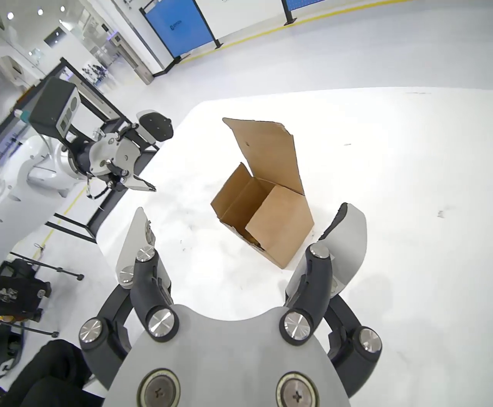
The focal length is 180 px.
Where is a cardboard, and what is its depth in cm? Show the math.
Pixel: (262, 205)
Endpoints: (222, 187), (306, 199)
Size in the image = √((306 - 222)² + (199 - 187)²) = 85 px
Actual size ≈ 10.2 cm
Depth = focal length · actual size / size in the image = 180 · 10.2 / 85 = 21.6 cm
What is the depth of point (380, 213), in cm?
22.5
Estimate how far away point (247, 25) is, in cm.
263.4
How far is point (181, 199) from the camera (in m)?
0.440
